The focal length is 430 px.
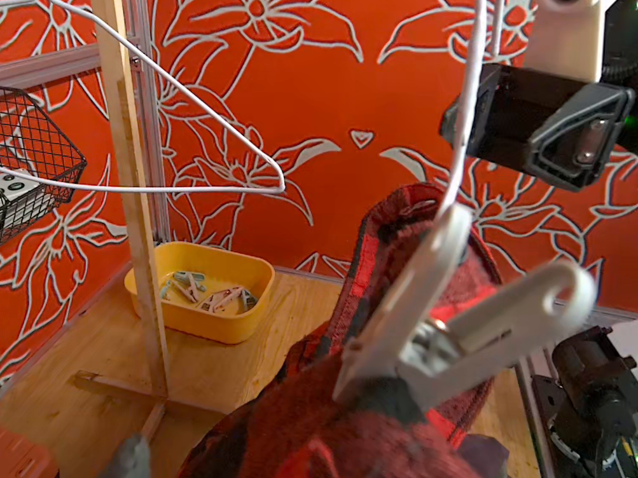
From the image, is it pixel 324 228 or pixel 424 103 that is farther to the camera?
pixel 324 228

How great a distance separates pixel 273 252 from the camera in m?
0.95

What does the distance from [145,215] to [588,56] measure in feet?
1.30

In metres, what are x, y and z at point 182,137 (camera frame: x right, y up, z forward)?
(-0.291, 0.203, 0.867)

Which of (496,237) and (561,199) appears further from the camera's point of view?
(496,237)

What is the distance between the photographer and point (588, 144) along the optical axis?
1.047 feet

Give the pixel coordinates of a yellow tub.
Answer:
(216, 329)

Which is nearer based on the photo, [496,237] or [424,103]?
[424,103]

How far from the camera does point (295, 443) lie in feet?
0.27

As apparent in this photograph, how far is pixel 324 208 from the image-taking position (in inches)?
34.50

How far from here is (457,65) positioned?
0.71 m

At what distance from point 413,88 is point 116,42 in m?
0.52

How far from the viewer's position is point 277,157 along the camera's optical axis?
0.84m

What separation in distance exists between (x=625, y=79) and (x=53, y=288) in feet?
2.56

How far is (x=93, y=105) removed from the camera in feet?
2.29

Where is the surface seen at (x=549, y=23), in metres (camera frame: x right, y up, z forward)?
(0.156, 0.141, 0.314)

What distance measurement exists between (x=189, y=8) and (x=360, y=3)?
0.31 meters

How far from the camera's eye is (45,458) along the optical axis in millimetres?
445
